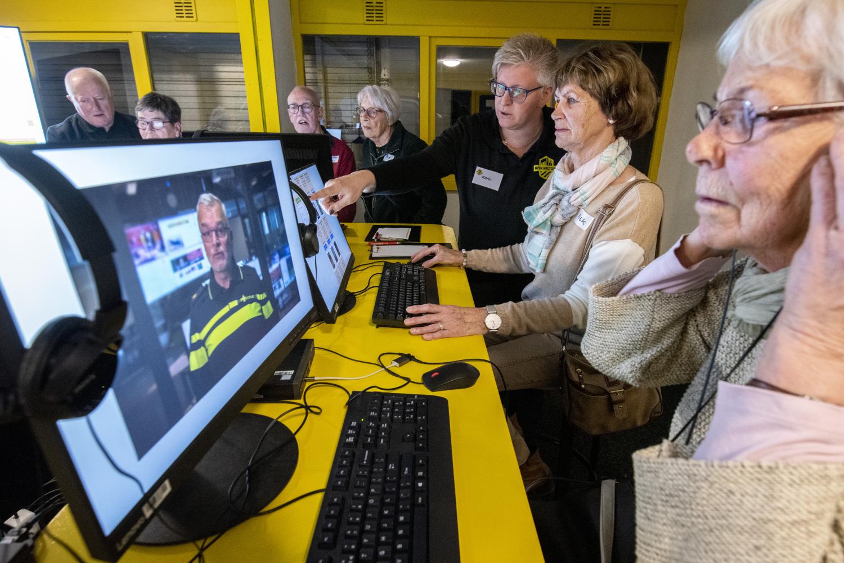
Question: The monitor stand located at (216, 480), length end to end, in m?
Answer: 0.27 metres

Question: For this image, determine the depth of the second computer monitor located at (327, 254). Answer in m.
Answer: 1.31 metres

Question: Give me the direct distance from the clipboard located at (399, 250) to the second computer monitor located at (327, 254). Answer in m.
Answer: 0.53 metres

Question: What's the depth to the clipboard located at (399, 250), in m?
Answer: 1.82 metres

Question: Which of these is closer to the viewer: the monitor stand located at (216, 480) or the white and green striped scarf?
Answer: the monitor stand

